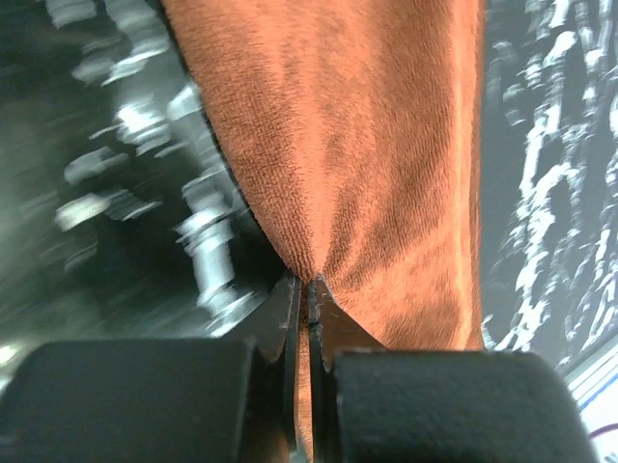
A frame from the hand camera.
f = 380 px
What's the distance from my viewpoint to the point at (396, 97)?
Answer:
That's 149 millimetres.
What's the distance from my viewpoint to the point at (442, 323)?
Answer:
That's 203 millimetres.
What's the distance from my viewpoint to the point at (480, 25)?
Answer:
That's 161 millimetres.
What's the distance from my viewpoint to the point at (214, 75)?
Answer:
That's 112 millimetres.
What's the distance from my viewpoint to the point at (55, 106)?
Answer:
That's 96 millimetres.
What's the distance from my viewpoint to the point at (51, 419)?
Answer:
That's 29 millimetres.
